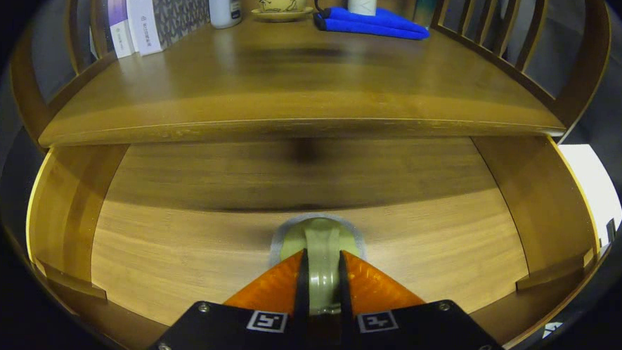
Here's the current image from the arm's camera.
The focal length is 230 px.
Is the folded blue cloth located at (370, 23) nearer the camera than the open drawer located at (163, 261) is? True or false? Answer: false
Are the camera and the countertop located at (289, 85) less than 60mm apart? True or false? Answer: false
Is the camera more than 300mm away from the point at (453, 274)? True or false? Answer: false
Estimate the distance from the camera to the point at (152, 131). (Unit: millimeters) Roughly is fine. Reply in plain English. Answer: Roughly 102mm from the viewpoint.
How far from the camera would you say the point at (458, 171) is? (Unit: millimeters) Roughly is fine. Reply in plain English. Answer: The camera is 232mm from the point at (458, 171).
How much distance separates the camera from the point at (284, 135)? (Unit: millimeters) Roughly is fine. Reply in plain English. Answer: The point at (284, 135) sits about 109mm away.
